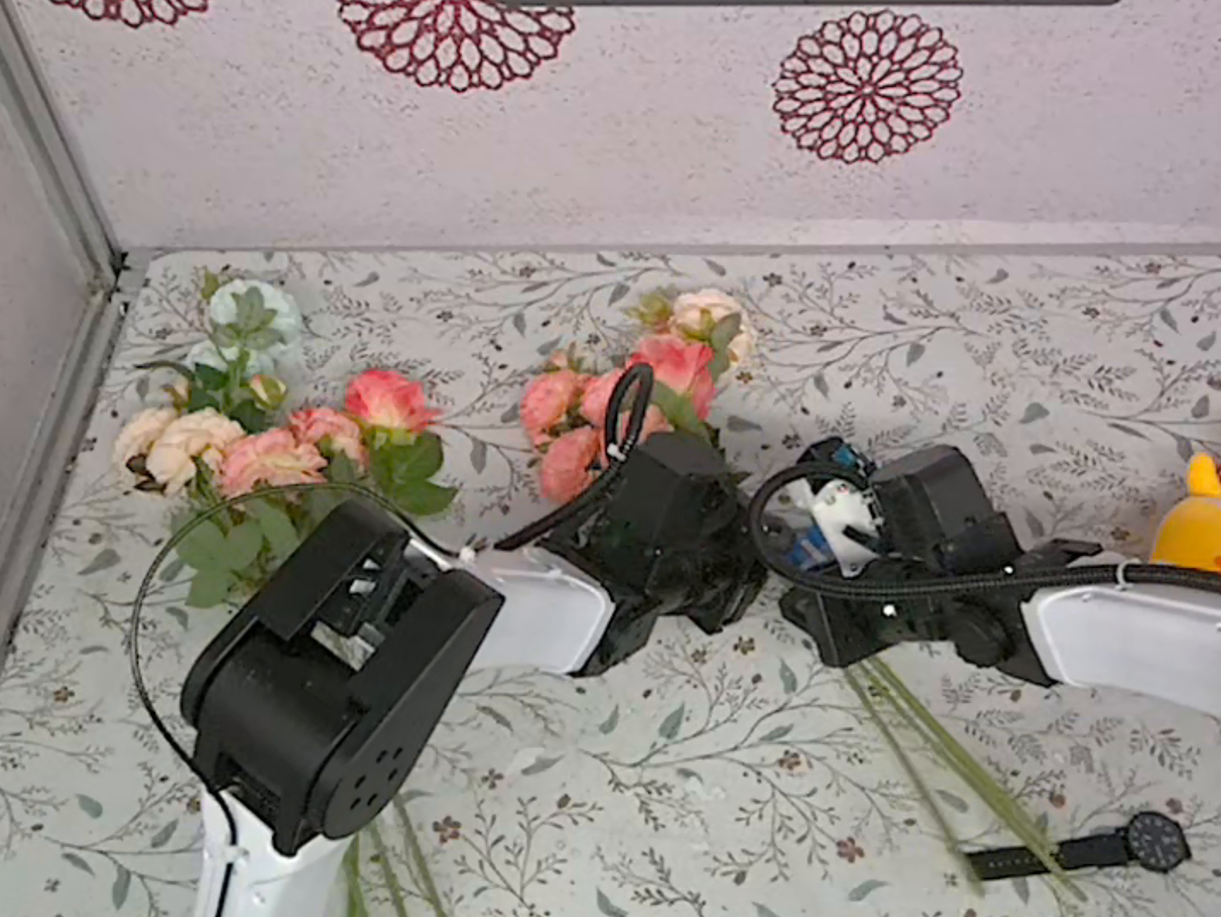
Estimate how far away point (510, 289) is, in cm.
121.5
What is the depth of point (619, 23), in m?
1.092
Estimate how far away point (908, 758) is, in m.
0.895
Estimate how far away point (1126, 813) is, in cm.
89.3
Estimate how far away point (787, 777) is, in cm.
91.1
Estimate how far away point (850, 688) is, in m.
0.912
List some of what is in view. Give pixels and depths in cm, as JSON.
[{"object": "black wristwatch", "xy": [1155, 840], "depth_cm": 87.2}]
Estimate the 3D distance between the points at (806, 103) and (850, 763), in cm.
58.2
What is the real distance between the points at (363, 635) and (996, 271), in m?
0.814
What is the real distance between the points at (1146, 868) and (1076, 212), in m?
0.648
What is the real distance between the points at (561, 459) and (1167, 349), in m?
0.575
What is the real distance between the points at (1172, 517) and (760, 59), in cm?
51.5
